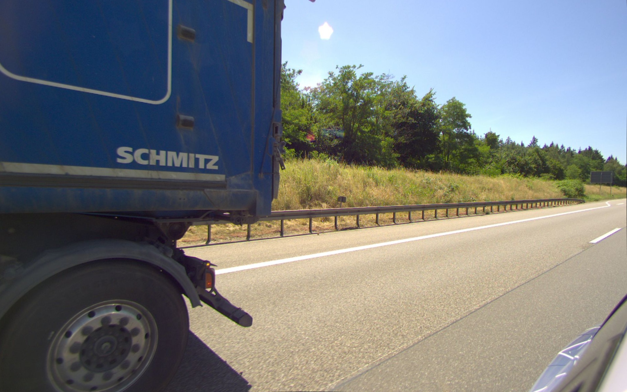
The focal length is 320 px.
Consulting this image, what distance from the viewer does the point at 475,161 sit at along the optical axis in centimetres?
5168

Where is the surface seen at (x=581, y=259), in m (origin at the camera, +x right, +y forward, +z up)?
(5.87, 6.98, -1.40)

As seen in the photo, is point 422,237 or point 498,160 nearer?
point 422,237

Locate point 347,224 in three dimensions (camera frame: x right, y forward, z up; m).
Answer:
(1.59, 13.37, -1.29)

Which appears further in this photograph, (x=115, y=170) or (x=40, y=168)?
(x=115, y=170)

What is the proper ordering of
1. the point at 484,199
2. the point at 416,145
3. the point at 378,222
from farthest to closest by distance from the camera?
the point at 416,145, the point at 484,199, the point at 378,222

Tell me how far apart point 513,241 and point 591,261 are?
2.86 m

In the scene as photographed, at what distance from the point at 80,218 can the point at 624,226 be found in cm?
1857

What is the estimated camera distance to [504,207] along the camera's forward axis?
84.5 ft

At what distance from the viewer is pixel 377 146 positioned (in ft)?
98.9

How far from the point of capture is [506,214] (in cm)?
2064

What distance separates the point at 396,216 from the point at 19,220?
596 inches

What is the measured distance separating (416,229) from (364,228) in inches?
78.6

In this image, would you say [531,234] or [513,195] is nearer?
[531,234]

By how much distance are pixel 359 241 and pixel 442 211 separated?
1217 cm

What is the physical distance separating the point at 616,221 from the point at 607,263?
484 inches

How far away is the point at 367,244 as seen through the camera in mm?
9389

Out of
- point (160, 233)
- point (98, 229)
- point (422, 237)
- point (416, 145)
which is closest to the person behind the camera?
point (98, 229)

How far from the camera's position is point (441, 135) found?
170 feet

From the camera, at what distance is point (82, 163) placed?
1.83 m

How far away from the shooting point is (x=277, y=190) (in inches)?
570

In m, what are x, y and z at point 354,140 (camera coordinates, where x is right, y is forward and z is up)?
(4.65, 33.57, 5.18)

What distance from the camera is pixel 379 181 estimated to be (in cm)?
2013
